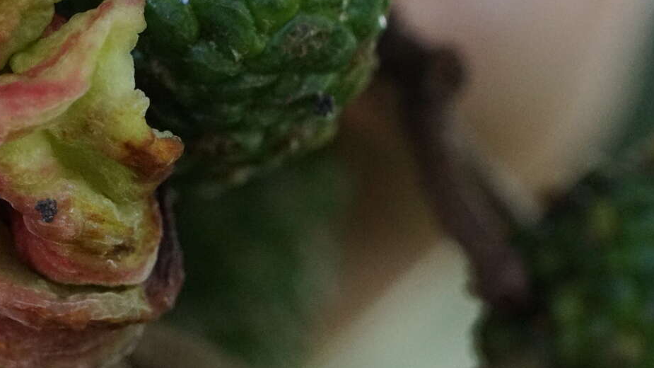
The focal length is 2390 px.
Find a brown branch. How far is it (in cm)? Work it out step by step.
Position in the image: (452, 167)
Opposite edges: (394, 16), (513, 309)
Size in pixels = √((513 - 394)² + (309 - 16)²) = 316 px
True size ≈ 1.1 cm
Distance = focal length · true size / size in pixels = 2390 · 1.1 / 316 = 8.3 cm
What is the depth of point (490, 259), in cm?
8.4
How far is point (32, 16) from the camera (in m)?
0.062
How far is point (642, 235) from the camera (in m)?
0.083
